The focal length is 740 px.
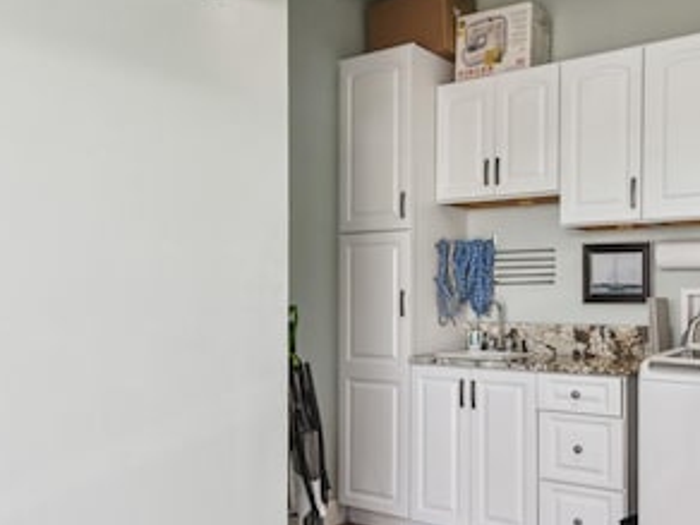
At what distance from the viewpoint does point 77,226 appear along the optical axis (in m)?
1.76

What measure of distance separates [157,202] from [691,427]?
1.78 meters

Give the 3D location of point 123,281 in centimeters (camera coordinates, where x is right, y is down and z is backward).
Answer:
(-53, 5, -184)

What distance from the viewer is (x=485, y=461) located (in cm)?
316

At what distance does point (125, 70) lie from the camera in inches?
74.0

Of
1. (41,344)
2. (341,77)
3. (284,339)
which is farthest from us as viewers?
(341,77)

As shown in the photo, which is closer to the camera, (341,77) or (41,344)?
(41,344)

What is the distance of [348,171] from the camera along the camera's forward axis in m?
3.80

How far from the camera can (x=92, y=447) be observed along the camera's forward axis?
5.75 ft

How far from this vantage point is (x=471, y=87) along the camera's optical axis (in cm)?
361

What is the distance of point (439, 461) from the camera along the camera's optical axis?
10.9ft

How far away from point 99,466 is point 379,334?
2.01 m

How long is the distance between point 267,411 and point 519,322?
1869mm

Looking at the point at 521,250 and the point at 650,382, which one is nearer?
the point at 650,382

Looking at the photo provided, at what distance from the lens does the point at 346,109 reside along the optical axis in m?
3.83

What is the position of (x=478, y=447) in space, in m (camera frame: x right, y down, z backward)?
(0.57, 0.82, -3.19)

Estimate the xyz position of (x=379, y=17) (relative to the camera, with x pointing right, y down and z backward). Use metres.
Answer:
(0.17, -1.26, -3.98)

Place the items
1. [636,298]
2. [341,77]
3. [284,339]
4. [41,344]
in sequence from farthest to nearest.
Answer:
[341,77], [636,298], [284,339], [41,344]

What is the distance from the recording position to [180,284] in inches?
77.2

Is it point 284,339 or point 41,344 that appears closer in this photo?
point 41,344

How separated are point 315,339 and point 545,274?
3.89 feet

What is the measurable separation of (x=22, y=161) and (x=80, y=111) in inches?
7.3

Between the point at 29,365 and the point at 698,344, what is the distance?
2.37m
